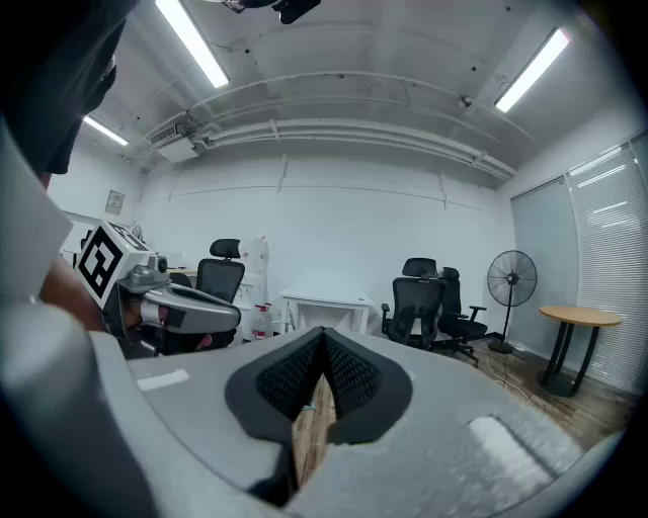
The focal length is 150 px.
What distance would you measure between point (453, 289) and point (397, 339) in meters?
1.143

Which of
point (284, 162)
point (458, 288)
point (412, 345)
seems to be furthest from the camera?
point (284, 162)

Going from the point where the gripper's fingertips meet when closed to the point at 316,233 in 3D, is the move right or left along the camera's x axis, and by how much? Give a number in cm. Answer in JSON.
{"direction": "left", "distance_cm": 8.9}

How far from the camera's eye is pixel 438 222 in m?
1.819

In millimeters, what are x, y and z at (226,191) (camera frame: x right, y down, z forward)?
(-1592, -1020, 2141)

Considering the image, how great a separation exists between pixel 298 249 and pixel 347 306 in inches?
39.39

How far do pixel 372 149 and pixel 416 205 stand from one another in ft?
3.583

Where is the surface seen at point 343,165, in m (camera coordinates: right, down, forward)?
(0.287, -1.281, 2.009)

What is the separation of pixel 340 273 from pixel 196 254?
2.360 meters

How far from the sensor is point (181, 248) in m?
2.166

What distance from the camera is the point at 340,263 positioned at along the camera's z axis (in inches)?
74.87

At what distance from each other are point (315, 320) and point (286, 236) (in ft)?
3.836

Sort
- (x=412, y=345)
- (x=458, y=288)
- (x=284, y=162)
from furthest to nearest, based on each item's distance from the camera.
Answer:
(x=284, y=162) → (x=458, y=288) → (x=412, y=345)

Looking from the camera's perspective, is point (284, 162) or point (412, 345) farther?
point (284, 162)

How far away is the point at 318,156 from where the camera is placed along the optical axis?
2.057m

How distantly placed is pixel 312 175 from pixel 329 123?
73.0cm

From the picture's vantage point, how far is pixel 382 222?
1.891 metres

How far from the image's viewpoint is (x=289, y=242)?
198.2 centimetres

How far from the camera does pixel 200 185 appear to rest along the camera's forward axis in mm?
2215

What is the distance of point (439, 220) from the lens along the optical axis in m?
1.819

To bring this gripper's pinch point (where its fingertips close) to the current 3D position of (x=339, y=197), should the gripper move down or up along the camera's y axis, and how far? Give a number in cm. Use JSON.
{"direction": "up", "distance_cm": 80.9}

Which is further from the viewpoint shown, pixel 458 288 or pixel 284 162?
pixel 284 162

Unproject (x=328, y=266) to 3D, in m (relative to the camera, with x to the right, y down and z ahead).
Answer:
(0.060, 0.158, 1.913)

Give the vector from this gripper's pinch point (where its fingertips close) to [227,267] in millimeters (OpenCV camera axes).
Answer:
(-801, 61, 1044)

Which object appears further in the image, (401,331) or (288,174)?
(288,174)

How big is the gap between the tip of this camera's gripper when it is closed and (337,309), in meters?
1.872

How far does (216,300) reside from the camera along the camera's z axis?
165mm
